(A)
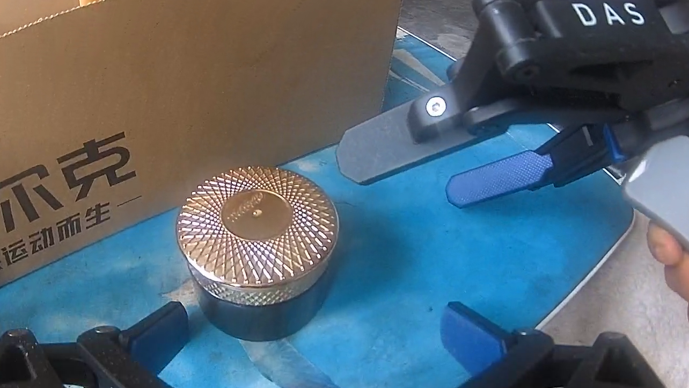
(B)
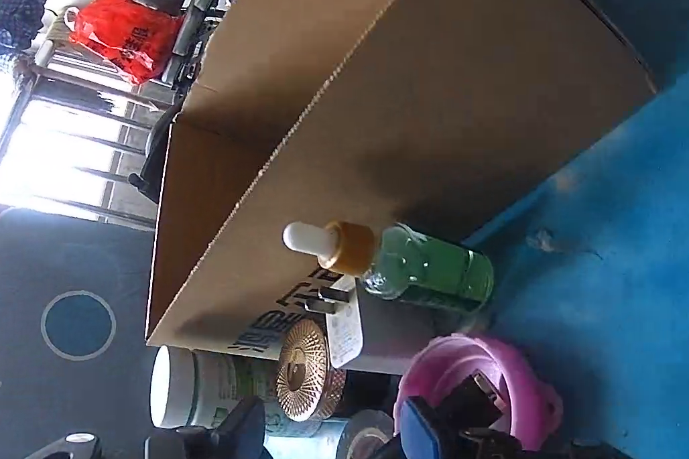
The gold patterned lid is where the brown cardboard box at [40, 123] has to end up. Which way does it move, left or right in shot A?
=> right
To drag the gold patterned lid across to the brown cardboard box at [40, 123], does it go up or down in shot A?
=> up
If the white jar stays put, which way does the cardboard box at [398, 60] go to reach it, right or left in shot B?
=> left
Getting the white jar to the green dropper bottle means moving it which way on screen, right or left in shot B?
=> right
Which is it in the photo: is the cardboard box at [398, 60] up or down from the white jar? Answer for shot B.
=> up
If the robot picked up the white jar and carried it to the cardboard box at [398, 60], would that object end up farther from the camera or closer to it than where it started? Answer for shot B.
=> closer
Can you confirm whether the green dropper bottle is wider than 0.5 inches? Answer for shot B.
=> Yes
